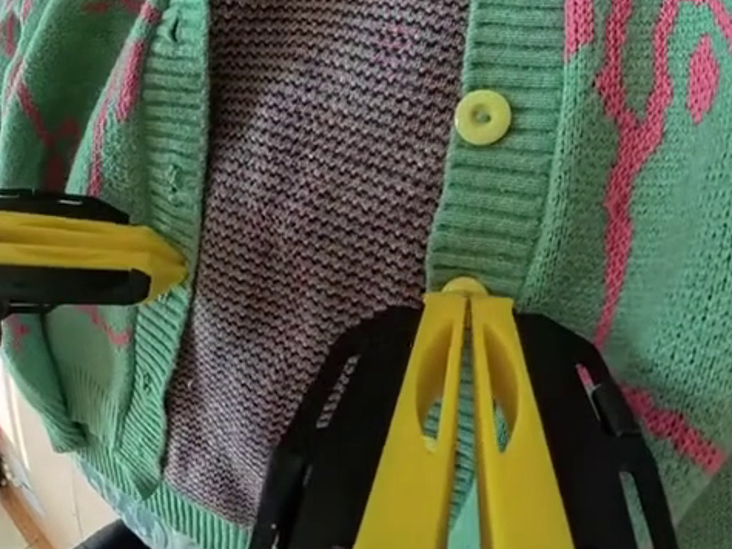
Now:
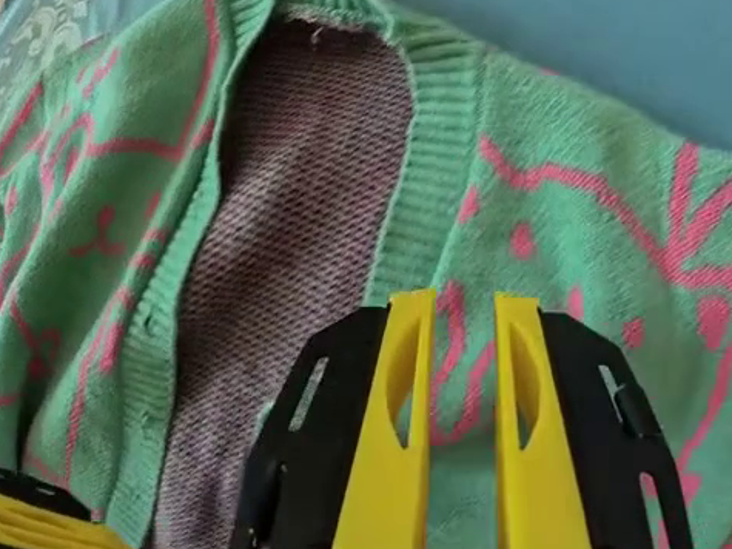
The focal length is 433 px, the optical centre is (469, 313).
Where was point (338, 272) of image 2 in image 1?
out of view
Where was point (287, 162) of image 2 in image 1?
out of view
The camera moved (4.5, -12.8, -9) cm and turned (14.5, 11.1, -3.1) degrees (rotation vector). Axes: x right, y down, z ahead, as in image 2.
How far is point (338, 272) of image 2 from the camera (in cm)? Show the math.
In image 1: out of view, so can't triangulate
Depth: about 29.8 cm
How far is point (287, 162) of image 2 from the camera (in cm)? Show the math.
In image 1: out of view, so can't triangulate
Depth: about 28.9 cm
